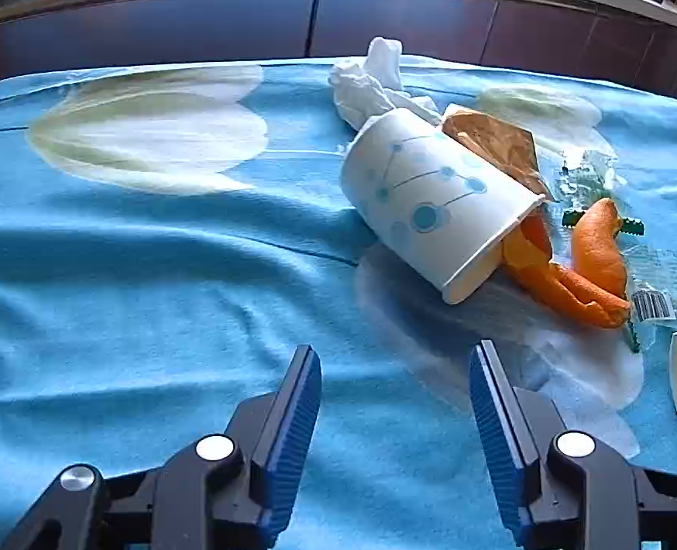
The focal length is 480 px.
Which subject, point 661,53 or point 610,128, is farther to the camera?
point 661,53

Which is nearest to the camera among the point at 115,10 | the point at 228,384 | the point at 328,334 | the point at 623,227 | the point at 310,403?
the point at 310,403

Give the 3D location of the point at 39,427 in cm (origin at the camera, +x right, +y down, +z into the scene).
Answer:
(-10.4, 5.4, 13.5)

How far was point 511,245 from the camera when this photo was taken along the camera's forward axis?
0.682 feet

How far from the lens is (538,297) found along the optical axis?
0.694 feet

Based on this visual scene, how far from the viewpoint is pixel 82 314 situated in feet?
0.558

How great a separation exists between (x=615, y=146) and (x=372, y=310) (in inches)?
11.75

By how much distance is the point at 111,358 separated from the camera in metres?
0.160

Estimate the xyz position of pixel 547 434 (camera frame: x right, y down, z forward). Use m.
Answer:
(0.039, 0.031, 0.081)

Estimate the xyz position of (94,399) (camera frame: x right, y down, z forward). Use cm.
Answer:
(-8.4, 4.4, 14.5)

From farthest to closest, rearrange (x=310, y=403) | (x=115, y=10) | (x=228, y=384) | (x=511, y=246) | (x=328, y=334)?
(x=115, y=10) → (x=511, y=246) → (x=328, y=334) → (x=228, y=384) → (x=310, y=403)

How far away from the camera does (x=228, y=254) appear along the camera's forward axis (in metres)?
0.198

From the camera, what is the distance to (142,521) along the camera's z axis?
0.070 metres

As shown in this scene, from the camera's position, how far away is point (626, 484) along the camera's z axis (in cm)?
6.2

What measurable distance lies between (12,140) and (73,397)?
0.607 feet

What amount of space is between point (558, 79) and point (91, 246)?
0.411m

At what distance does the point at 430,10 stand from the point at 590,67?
1.812ft

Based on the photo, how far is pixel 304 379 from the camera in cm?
10.7

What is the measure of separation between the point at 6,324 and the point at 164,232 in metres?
0.081

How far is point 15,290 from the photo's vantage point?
168 mm

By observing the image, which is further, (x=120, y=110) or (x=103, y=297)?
(x=120, y=110)

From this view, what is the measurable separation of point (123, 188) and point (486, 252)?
0.565 feet

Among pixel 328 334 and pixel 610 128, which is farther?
pixel 610 128
